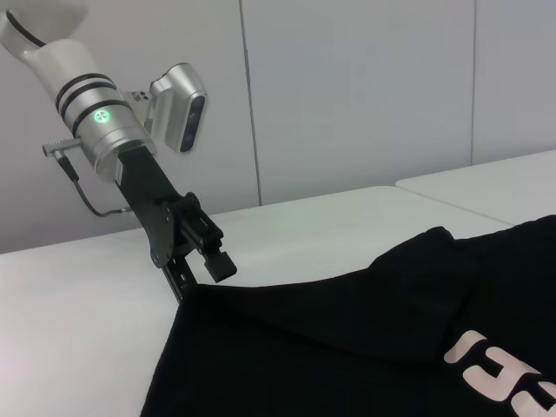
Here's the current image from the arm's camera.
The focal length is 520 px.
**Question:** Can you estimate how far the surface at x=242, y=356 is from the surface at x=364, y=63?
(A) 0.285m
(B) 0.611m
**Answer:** B

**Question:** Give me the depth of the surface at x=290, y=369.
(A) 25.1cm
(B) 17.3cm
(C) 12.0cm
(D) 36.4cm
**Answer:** D

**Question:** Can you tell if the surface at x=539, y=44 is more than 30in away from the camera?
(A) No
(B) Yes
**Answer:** B

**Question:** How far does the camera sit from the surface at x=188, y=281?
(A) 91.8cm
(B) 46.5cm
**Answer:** B

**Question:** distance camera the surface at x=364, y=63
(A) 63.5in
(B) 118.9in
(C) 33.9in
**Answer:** C

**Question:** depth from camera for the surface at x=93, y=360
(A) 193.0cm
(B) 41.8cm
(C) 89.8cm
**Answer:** B

